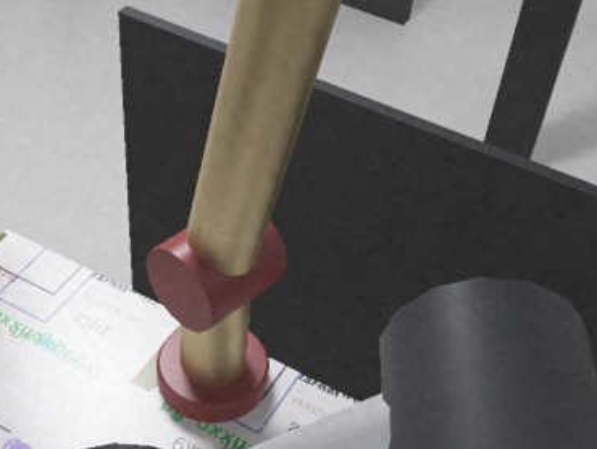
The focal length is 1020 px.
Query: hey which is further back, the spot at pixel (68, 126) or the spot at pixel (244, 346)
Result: the spot at pixel (68, 126)
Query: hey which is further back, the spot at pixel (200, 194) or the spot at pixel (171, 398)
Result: the spot at pixel (171, 398)
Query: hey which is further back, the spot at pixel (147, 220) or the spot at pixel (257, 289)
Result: the spot at pixel (147, 220)
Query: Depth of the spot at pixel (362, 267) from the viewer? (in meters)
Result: 1.505 metres
